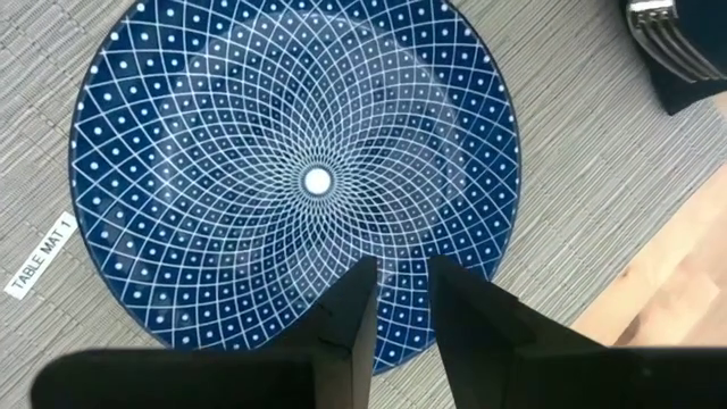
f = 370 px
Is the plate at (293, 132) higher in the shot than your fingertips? Yes.
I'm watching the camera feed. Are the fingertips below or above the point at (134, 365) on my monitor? In the picture, the fingertips are above the point at (134, 365).
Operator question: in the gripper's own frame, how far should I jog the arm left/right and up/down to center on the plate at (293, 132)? Aligning the claw with the plate at (293, 132) in the tool frame takes 4.7 cm left and 2.5 cm up.
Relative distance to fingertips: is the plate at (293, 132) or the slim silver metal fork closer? Between the plate and the slim silver metal fork, my fingertips are closest to the plate.
